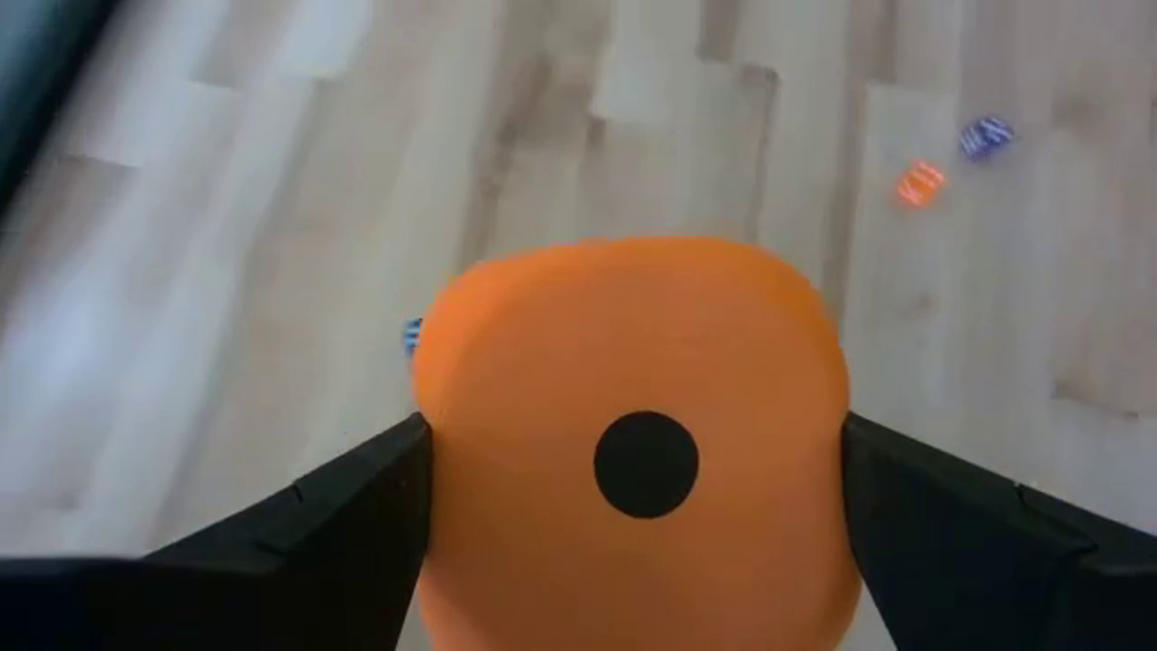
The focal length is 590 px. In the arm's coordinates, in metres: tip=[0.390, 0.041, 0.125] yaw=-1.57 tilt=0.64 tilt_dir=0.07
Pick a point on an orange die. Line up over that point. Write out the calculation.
Orange die: at (922, 181)
Spot straight below the gripper: (637, 432)
Offset right in the picture ≈ 0.136 m
Offset up in the picture ≈ 0.126 m
Picture right, in the arm's axes = (cos(yaw), sin(yaw)) = (cos(-1.57), sin(-1.57)) = (0.001, -1.000)
Picture up, in the arm's axes = (-sin(yaw), cos(yaw)) = (1.000, 0.001)
Move = offset right · picture right + offset up · picture up = 0.136 · (0.001, -1.000) + 0.126 · (1.000, 0.001) = (0.126, -0.136) m
Goal = tip + move = (0.390, 0.041) + (0.126, -0.136) = (0.516, -0.095) m
Length of the move = √(0.126² + (-0.136)²) = 0.185 m
Lined up before moving (within 0.02 m)? 0.185 ≥ 0.02, so no
